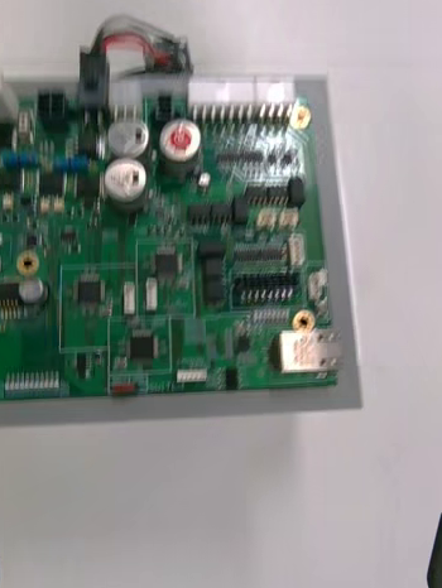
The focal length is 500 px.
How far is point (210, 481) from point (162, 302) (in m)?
0.171

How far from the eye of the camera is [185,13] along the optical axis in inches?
16.53

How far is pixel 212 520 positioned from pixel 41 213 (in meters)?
0.228

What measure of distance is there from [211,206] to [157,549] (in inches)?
9.13

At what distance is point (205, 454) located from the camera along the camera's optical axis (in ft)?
1.111

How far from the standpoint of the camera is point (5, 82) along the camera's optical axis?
8.48 inches

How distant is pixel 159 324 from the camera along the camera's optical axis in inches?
8.45

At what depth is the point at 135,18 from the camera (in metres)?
0.415

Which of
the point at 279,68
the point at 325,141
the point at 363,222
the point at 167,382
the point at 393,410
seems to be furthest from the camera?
the point at 279,68

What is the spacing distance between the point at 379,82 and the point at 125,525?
0.395 meters

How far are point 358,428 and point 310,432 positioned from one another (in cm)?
3.4

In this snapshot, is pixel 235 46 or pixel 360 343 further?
pixel 235 46

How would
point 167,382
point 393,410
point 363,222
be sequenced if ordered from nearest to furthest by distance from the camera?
1. point 167,382
2. point 393,410
3. point 363,222

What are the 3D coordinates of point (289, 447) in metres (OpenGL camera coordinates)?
(0.047, -0.105, -0.343)

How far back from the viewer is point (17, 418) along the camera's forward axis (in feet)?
0.661

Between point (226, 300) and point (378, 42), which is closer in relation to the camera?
point (226, 300)

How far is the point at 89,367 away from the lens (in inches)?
8.22

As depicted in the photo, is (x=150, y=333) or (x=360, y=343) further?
(x=360, y=343)

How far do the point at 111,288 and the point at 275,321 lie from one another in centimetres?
7.3

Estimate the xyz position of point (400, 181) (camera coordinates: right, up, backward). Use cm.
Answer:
(14.4, 9.0, -39.5)

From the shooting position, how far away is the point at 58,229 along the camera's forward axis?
0.220m

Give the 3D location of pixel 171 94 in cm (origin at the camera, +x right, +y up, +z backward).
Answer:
(-2.3, 9.4, -23.1)

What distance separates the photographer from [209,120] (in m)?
0.232
